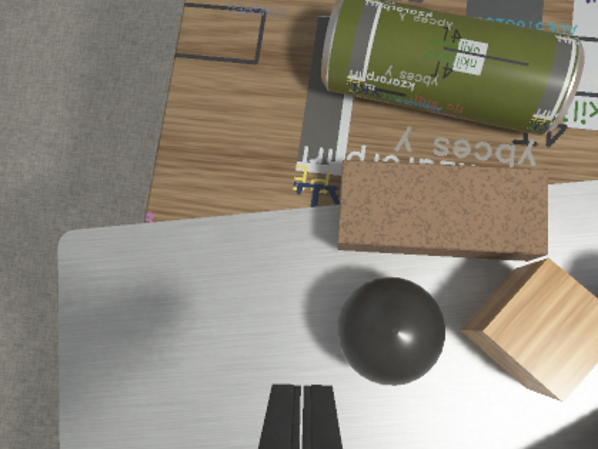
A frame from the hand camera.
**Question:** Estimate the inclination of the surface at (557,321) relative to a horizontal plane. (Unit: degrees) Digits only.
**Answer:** 0

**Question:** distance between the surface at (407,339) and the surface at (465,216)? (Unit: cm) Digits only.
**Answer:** 8

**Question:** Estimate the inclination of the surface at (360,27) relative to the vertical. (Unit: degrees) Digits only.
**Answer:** 82

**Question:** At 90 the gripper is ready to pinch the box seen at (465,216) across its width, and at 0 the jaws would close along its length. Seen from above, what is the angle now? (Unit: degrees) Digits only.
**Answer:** 3

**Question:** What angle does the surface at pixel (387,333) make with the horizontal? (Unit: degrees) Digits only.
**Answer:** 8

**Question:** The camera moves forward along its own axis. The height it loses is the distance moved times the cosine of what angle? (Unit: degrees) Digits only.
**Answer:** 13

